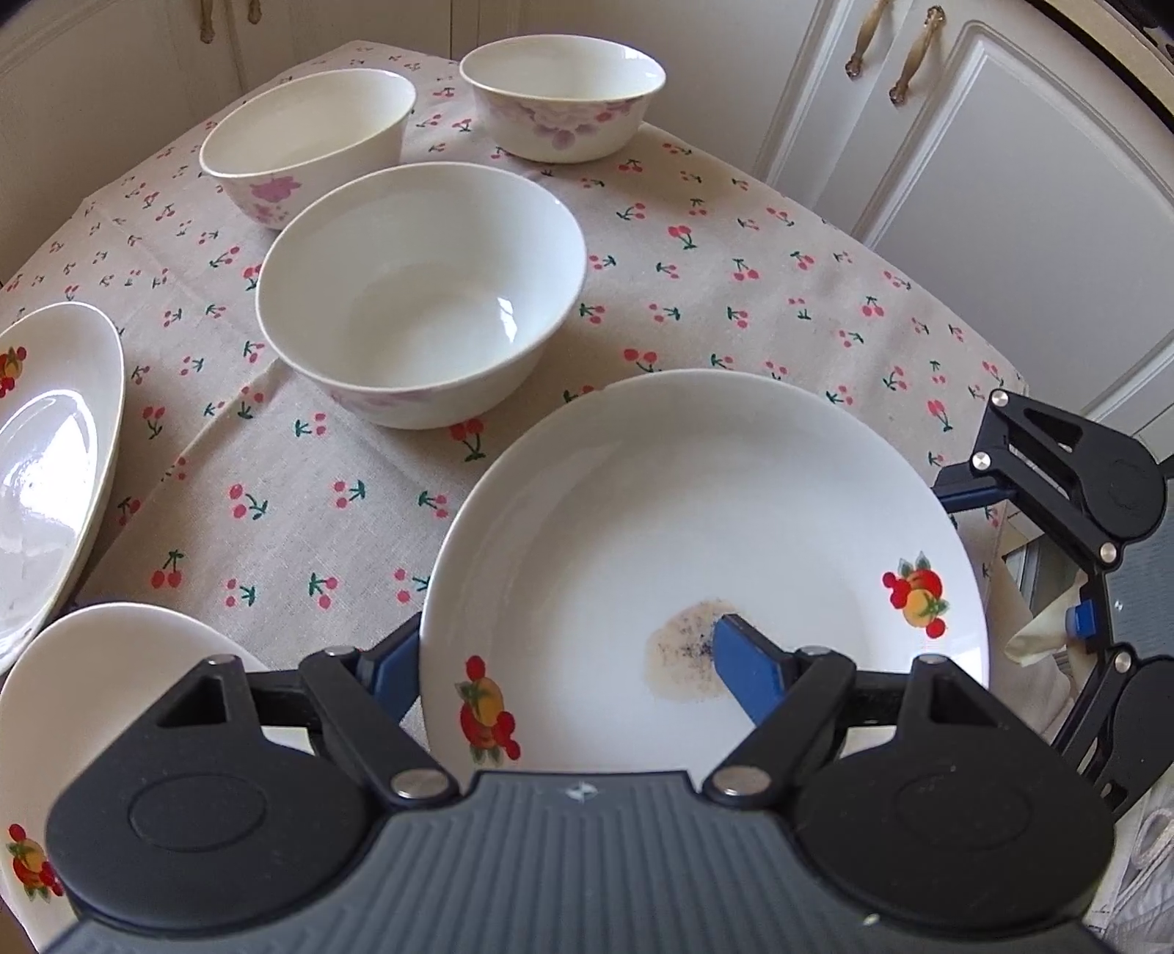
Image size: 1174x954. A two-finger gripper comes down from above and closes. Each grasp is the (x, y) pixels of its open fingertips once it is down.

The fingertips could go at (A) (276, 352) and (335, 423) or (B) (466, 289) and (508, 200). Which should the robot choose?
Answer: B

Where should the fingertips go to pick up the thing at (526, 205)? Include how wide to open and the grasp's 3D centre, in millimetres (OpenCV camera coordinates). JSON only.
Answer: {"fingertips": [[249, 406], [360, 365]], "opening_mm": 42, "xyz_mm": [-94, -37, 166]}

